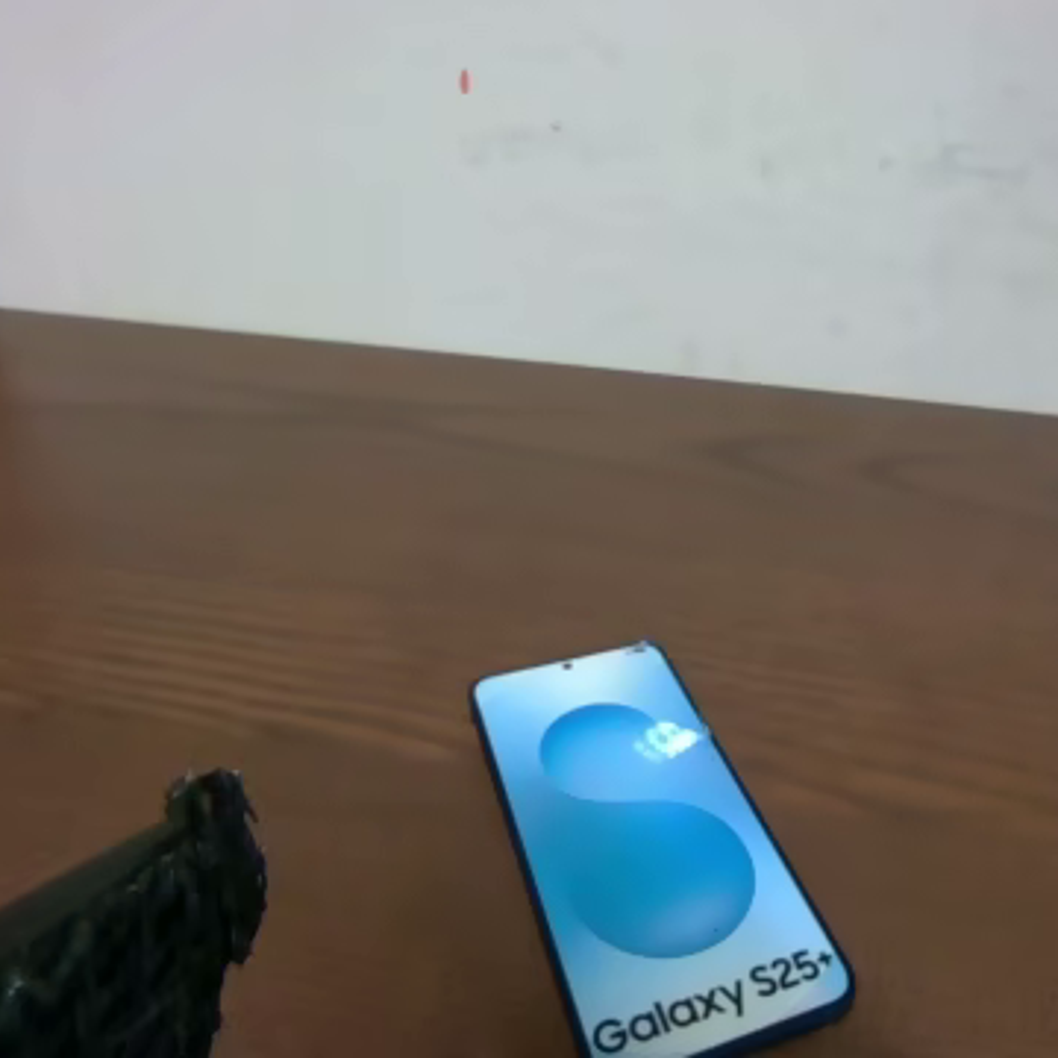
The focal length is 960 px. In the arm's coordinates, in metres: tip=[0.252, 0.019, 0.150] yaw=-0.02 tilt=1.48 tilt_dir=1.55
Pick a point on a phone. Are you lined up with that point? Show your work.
Phone: at (697, 956)
Spot straight below the gripper: below the image
Error right in the image ≈ 0.017 m
Error up in the image ≈ 0.097 m
Image right, in the arm's axes = (cos(yaw), sin(yaw)) = (cos(-0.02), sin(-0.02)) = (1.000, -0.020)
Image up, in the arm's axes = (-sin(yaw), cos(yaw)) = (0.020, 1.000)
Move = error right · image right + error up · image up = 0.017 · (1.000, -0.020) + 0.097 · (0.020, 1.000) = (0.019, 0.097) m
Goal = tip + move = (0.252, 0.019) + (0.019, 0.097) = (0.271, 0.116) m
Distance to move = √(0.019² + 0.097²) = 0.099 m
Lined up (within 0.02 m)? 0.099 ≥ 0.02, so no
